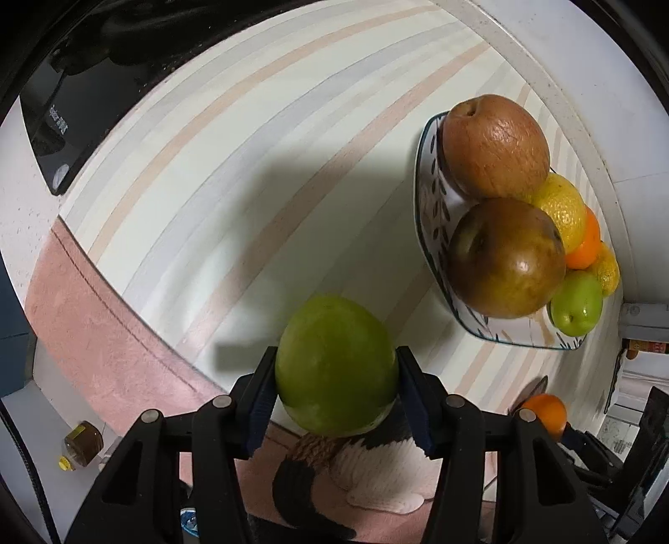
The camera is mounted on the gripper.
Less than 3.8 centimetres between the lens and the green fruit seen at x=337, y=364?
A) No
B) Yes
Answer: A
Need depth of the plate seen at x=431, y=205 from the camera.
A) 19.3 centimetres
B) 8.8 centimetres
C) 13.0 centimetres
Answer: C
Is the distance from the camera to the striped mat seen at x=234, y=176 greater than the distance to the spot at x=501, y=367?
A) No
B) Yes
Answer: A
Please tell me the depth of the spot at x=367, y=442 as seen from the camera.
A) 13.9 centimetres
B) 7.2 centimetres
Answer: A
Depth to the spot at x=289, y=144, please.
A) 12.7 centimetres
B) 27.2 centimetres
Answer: A
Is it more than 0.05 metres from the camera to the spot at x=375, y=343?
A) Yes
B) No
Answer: A
